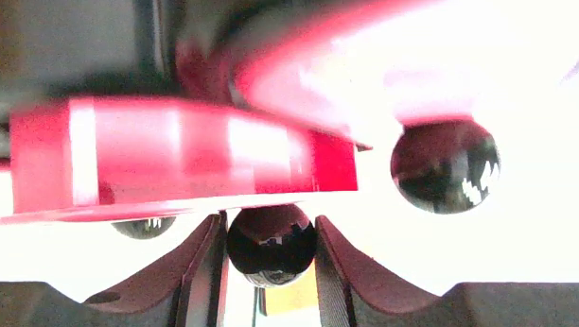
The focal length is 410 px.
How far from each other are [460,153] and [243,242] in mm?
64

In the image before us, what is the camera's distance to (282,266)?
11.4cm

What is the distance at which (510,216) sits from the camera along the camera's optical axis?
0.603 m

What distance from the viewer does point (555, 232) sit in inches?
23.00

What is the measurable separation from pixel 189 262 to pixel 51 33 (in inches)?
2.03

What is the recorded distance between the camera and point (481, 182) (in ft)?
0.367

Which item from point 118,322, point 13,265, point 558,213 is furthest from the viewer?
point 558,213

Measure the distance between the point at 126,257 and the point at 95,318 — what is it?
0.182 metres

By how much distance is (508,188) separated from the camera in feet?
1.992

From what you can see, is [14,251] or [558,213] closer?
[14,251]

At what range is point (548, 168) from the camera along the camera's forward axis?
598 mm

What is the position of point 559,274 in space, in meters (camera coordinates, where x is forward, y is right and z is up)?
(0.574, 0.376, -0.155)

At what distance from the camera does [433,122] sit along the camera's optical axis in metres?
0.112

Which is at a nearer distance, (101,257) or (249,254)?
(249,254)

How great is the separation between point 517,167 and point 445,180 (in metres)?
0.579

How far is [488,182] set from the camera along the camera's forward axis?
11.4 cm

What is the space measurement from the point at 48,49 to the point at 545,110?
2.274 ft

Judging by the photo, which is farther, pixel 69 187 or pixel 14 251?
pixel 14 251

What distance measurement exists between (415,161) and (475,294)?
0.270 feet

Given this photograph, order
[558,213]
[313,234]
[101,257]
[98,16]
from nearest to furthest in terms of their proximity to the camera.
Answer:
[98,16] < [313,234] < [101,257] < [558,213]

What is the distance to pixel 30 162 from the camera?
6.9 cm

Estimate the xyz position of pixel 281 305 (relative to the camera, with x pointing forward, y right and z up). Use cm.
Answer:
(31.8, -0.7, -11.2)

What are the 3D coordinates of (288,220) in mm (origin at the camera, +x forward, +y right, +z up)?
(123, -1, -17)
